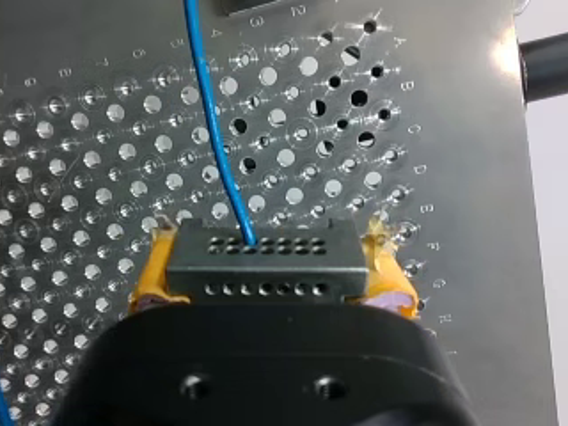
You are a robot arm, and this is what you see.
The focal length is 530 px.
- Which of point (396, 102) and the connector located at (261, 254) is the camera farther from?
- point (396, 102)
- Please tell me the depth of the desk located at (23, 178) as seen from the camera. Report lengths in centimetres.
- 28.5 cm
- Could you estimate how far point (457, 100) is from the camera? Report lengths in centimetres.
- 25.2 cm
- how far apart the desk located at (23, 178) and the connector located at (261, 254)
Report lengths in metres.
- 0.219 m
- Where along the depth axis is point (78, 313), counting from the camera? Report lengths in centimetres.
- 30.1 cm
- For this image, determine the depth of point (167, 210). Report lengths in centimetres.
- 28.0 cm
